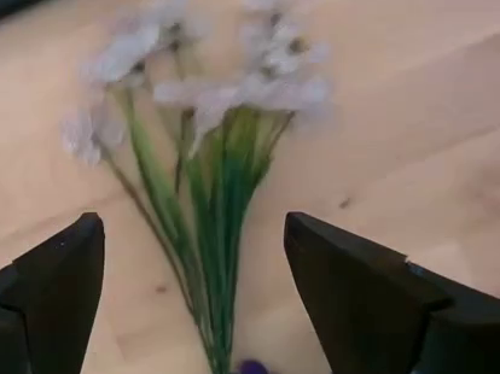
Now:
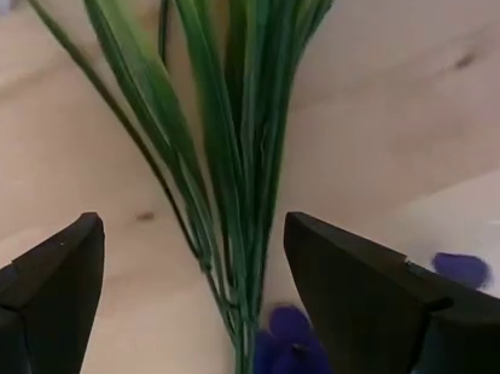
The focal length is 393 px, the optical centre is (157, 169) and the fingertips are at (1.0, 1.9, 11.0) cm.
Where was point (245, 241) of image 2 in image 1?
[220, 299]
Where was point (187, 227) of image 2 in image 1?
[187, 294]
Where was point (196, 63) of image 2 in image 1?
[194, 197]
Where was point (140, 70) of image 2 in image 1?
[164, 198]
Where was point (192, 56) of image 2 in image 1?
[192, 194]
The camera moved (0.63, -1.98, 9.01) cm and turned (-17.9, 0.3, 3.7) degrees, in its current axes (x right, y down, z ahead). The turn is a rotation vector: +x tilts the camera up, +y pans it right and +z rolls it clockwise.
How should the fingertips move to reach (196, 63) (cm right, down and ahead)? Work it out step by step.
Same point in image 1: (194, 197)
Lens distortion: small
Corrected for the turn = (194, 197) rotated by (17.9, -0.3, -3.7) degrees = (191, 70)
Shift in y = 70 - 63 = 7 px, too small to triangulate
Depth by eye ~ 11.4 cm
Right of the camera = (x - centre x) * depth / focal length = (196 - 157) * 11.4 / 393 = 1.1 cm
Down from the camera = (y - centre y) * depth / focal length = (63 - 169) * 11.4 / 393 = -3.1 cm
Offset = (right, down, depth) - fingertips = (1.1, -3.1, 11.4) - (1.0, 1.9, 11.0) = (0.1, -5.0, 0.4) cm
Between the fingers? no
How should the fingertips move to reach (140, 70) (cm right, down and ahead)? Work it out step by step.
Same point in image 1: (164, 198)
Lens distortion: small
Corrected for the turn = (164, 198) rotated by (17.9, -0.3, -3.7) degrees = (160, 73)
Shift in x = 160 - 140 = 20 px
Pixels from centre = 160 - 157 = 3 px
Depth = (focal length * move right - pixels from centre * move ahead) / shift = (393 * 0.63 - 3 * 9.01) / 20 = (247.59 - 27.03) / 20 = 220.56 / 20 = 11.0 cm
Right of the camera = (x - centre x) * depth / focal length = (140 - 157) * 11.0 / 393 = -0.5 cm
Down from the camera = (y - centre y) * depth / focal length = (70 - 169) * 11.0 / 393 = -2.8 cm
Offset = (right, down, depth) - fingertips = (-0.5, -2.8, 11.0) - (1.0, 1.9, 11.0) = (-1.5, -4.7, 0.0) cm
Between the fingers? no
